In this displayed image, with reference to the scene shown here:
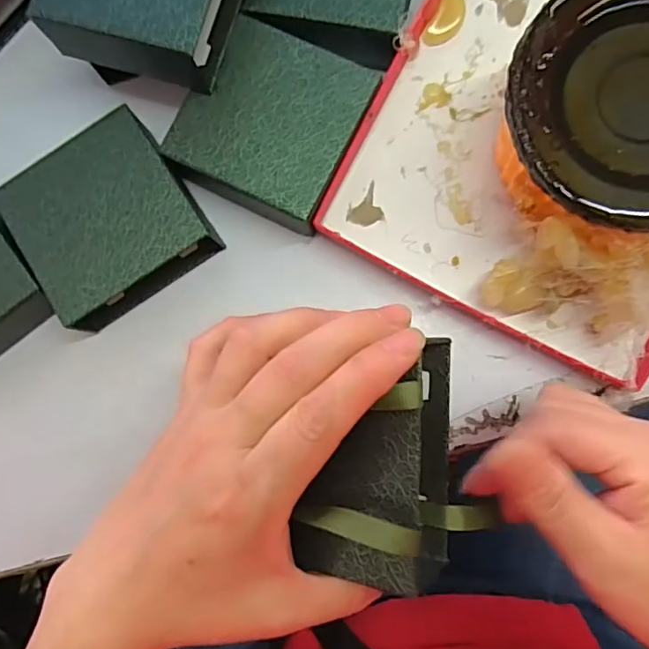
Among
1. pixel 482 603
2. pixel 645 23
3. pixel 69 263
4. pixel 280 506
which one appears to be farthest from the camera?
pixel 482 603

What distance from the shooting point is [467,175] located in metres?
0.318

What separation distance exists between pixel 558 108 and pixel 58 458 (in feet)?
1.082

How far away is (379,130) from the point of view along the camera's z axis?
0.321m

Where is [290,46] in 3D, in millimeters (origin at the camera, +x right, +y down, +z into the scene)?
(-19, -152, 305)

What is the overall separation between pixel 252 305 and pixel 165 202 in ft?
0.250

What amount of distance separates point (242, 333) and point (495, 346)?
163 mm

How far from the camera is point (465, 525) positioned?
23.6 centimetres

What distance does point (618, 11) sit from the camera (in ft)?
0.810

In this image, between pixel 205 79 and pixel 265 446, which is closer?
pixel 265 446

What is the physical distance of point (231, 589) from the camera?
0.675 ft

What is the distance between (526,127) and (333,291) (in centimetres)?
13.4

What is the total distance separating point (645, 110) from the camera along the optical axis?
0.248m

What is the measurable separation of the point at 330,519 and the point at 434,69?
0.828ft

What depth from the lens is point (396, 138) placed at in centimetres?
32.1

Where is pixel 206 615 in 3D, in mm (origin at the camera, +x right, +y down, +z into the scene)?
(-44, 108, 208)

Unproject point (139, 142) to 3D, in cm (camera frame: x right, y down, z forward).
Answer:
(-10.1, -9.9, 30.4)

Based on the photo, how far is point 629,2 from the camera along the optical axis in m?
0.246

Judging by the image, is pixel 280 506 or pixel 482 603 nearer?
pixel 280 506

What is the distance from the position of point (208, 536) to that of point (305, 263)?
0.174m

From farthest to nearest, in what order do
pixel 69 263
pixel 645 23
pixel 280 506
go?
pixel 69 263, pixel 645 23, pixel 280 506

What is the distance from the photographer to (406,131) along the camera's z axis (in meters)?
0.321
